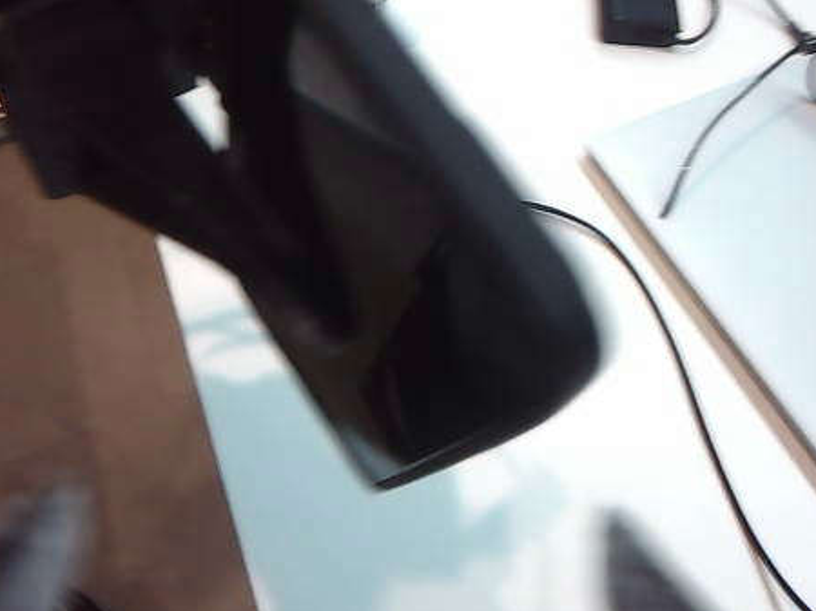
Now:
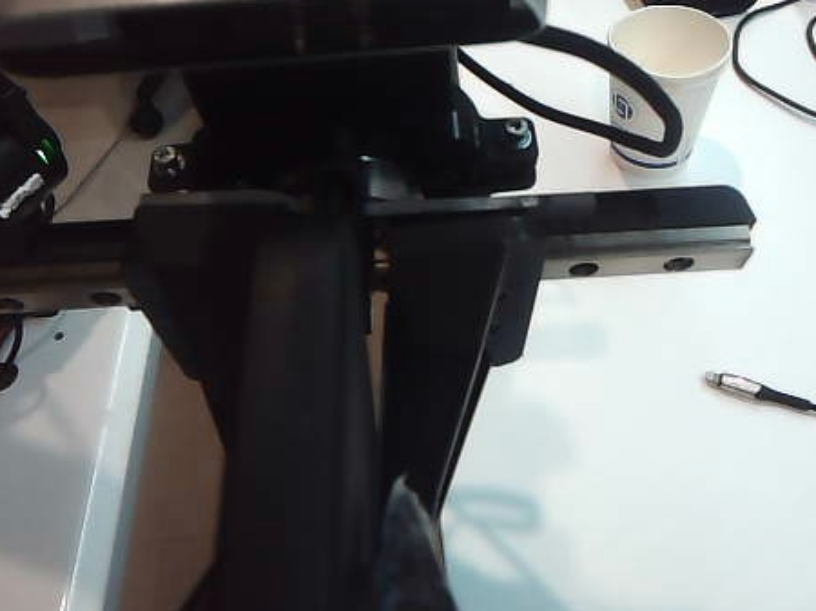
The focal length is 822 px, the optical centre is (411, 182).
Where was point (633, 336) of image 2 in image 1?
hidden
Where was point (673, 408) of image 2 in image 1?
hidden
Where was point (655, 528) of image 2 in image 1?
hidden
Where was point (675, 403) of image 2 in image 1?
hidden
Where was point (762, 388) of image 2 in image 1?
hidden
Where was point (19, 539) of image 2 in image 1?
out of view
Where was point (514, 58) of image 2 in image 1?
out of view
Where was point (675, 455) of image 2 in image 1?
hidden
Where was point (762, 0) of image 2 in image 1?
out of view
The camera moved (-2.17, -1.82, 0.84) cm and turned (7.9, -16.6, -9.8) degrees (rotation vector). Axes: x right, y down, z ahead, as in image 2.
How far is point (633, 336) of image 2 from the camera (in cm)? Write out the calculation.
In image 1: hidden, so can't triangulate
Depth: about 47.1 cm
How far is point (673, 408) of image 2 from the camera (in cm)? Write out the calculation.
In image 1: hidden, so can't triangulate
Depth: about 43.7 cm
